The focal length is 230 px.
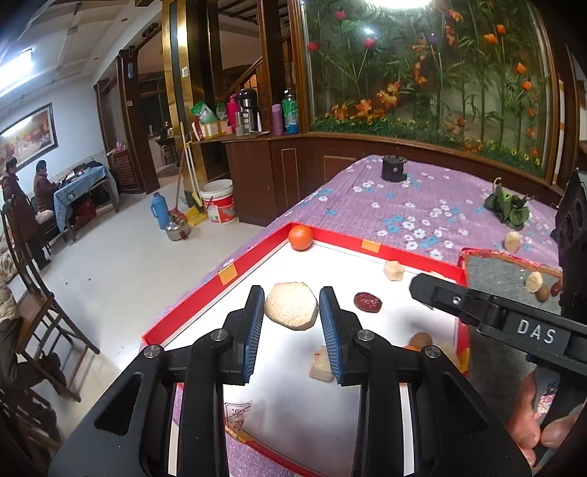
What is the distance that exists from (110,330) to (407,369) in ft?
5.369

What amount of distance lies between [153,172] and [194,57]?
2.274 m

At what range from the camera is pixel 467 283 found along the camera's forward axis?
22.2 cm

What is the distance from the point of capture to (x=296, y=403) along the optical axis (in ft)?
0.466

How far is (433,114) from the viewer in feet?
3.369

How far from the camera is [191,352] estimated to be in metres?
0.066

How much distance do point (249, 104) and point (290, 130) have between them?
1.670ft

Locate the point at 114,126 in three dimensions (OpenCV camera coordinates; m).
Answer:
(-3.414, -2.204, 2.971)

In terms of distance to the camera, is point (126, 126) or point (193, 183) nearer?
point (193, 183)

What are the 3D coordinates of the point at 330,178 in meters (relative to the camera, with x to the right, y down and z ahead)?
(0.276, -0.426, 1.526)

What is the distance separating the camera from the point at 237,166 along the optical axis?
65.28 inches

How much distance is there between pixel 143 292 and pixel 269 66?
1826 mm

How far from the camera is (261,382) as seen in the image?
15.9 cm

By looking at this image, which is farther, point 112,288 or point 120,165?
point 120,165

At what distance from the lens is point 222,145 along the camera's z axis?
203.1cm

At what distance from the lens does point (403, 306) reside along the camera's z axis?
21.8 centimetres

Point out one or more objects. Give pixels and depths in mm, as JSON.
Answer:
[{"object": "brown round fruit", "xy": [421, 338], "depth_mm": 161}, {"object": "purple flowered cloth", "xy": [421, 206], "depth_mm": 421}, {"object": "dark red jujube", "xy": [368, 301], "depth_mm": 212}, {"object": "pale chunk", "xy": [393, 270], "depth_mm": 253}, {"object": "mandarin", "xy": [300, 238], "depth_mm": 308}, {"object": "red-rimmed white tray", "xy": [256, 257], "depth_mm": 288}]

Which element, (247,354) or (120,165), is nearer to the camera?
(247,354)
